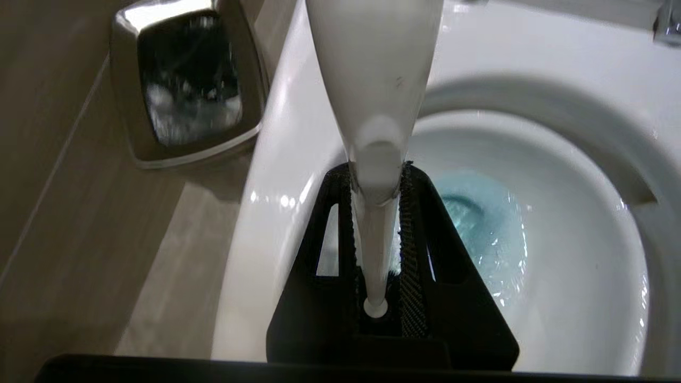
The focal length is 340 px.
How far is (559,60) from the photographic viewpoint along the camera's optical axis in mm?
241

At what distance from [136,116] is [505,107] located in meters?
0.404

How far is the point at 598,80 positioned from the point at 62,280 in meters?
0.666

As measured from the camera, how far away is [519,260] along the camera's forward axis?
366 mm

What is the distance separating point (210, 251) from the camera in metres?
0.674

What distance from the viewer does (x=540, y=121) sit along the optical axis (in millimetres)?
287

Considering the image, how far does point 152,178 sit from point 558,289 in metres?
0.625

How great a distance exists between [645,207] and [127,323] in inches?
31.19

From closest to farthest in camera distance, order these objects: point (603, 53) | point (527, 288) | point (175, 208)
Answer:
point (603, 53) → point (527, 288) → point (175, 208)

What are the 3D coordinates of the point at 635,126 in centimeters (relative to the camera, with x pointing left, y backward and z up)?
(-20.2, -23.5, 4.5)

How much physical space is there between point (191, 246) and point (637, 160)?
68.4 centimetres

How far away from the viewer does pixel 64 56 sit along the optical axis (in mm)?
401

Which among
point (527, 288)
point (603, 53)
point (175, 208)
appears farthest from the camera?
point (175, 208)

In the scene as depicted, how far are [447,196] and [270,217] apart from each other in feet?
0.771

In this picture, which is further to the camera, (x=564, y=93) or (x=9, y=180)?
(x=9, y=180)

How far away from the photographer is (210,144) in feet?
1.310

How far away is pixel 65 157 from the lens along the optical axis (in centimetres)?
43.8

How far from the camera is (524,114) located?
0.288 m

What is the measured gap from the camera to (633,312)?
10.80 inches

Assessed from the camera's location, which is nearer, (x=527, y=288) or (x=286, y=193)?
(x=286, y=193)

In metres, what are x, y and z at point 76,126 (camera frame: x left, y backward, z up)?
(0.346, -0.442, 0.084)

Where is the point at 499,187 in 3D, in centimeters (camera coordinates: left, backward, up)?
(-17.0, -37.4, 0.5)

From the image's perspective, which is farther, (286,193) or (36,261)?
(36,261)
